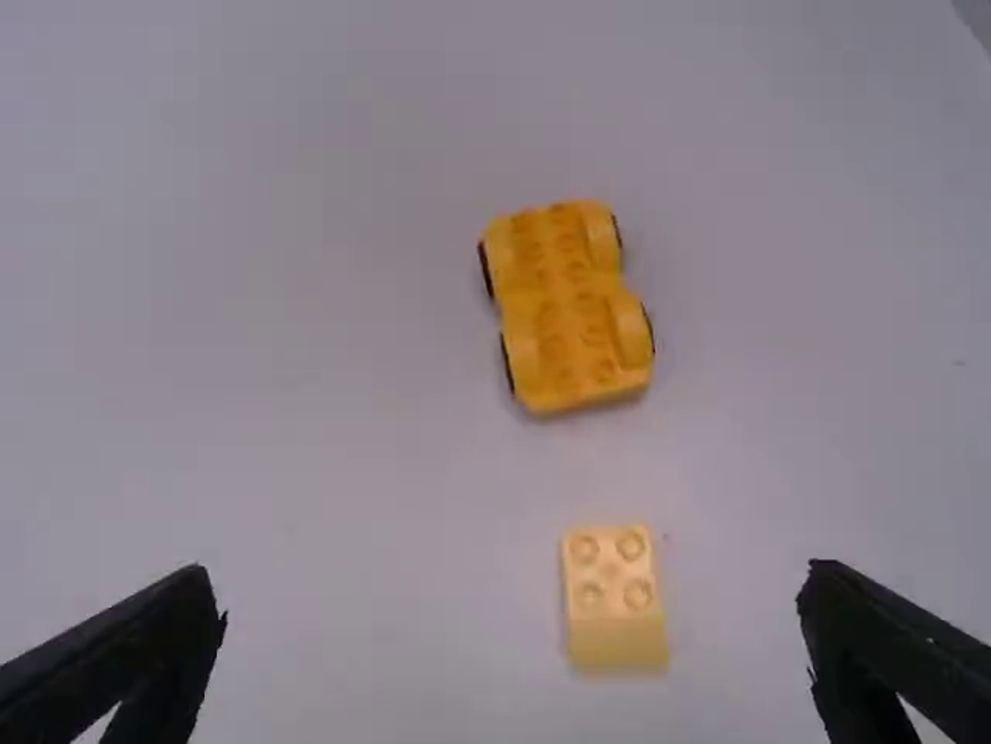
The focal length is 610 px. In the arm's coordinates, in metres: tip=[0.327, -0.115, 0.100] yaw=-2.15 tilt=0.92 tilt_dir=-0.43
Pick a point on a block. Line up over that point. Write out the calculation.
Block: pixel (617, 599)
Going straight down, the gripper lands at: (579, 635)
Error right in the image ~ 0.013 m
Error up in the image ~ 0.011 m
Image right, in the arm's axes = (cos(yaw), sin(yaw)) = (cos(-2.15), sin(-2.15)) = (-0.547, -0.837)
Image up, in the arm's axes = (-sin(yaw), cos(yaw)) = (0.837, -0.547)
Move = error right * image right + error up * image up = 0.013 * (-0.547, -0.837) + 0.011 * (0.837, -0.547) = (0.002, -0.017) m
Target = tip + move = (0.327, -0.115) + (0.002, -0.017) = (0.329, -0.132) m
Length of the move = sqrt(0.002**2 + (-0.017)**2) = 0.017 m
Already lined up (within 0.02 m)? 0.017 < 0.02, so yes
